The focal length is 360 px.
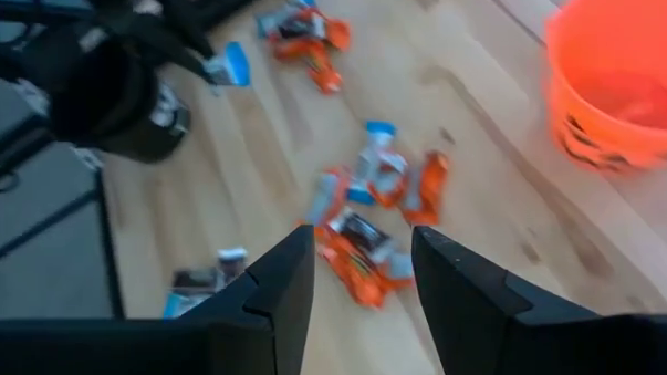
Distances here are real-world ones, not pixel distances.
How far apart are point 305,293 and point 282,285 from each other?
0.072ft

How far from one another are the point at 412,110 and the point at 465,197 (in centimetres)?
11.8

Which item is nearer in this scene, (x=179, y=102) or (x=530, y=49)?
(x=530, y=49)

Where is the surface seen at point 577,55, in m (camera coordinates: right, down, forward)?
(0.219, -0.118, 0.315)

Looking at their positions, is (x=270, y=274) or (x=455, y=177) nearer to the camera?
(x=270, y=274)

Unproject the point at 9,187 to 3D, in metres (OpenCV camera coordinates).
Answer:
(-0.583, 0.000, 0.650)

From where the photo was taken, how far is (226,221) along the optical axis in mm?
446

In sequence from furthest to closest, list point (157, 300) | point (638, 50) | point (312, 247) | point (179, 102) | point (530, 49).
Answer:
point (179, 102), point (157, 300), point (530, 49), point (638, 50), point (312, 247)

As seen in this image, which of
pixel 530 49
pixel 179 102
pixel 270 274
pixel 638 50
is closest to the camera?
pixel 270 274

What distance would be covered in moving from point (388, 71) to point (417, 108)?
6.6 cm

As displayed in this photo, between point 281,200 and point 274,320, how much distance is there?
370 mm

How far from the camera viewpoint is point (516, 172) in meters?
0.349

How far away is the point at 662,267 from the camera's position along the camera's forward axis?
0.939 feet

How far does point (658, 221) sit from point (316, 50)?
0.397 meters

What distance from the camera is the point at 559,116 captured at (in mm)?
293

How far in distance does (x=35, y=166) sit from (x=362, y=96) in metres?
0.605

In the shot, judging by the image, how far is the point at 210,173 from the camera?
48.0 cm

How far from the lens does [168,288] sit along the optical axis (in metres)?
0.443

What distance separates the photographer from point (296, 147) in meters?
0.446

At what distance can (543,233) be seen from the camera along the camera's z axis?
323 millimetres

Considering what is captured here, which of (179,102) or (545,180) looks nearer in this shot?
(545,180)

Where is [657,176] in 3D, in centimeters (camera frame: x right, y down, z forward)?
(28.4, -1.0, 30.7)

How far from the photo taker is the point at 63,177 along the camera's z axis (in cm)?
59.3
